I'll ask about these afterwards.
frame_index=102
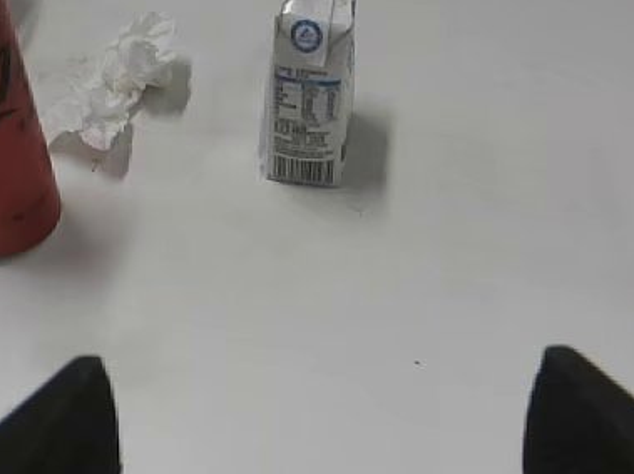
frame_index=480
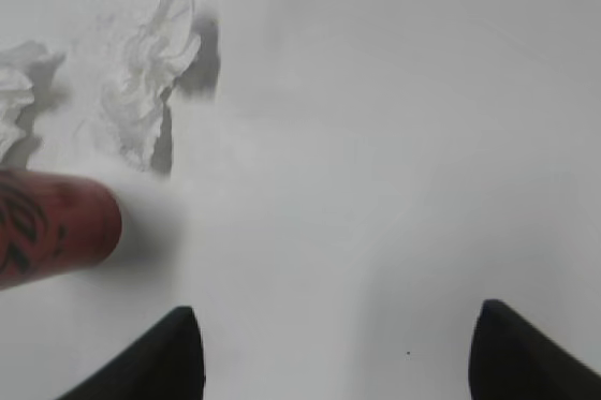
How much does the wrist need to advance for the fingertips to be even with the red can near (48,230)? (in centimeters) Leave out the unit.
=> 10.9
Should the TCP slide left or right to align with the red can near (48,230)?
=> left
